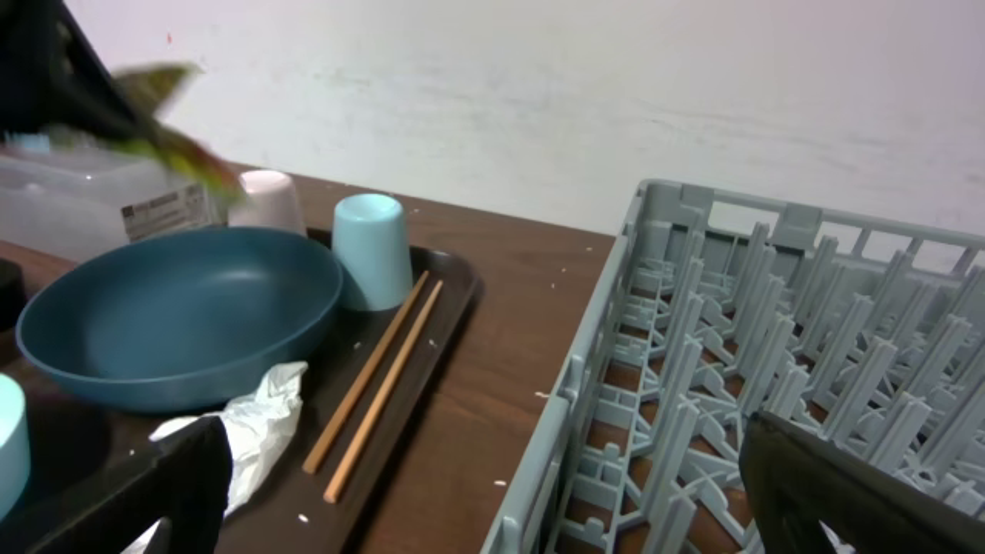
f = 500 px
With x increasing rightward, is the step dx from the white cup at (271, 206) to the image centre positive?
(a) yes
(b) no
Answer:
a
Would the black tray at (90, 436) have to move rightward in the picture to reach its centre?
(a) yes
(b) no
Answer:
a
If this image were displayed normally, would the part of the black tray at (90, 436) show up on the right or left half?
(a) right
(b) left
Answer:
b
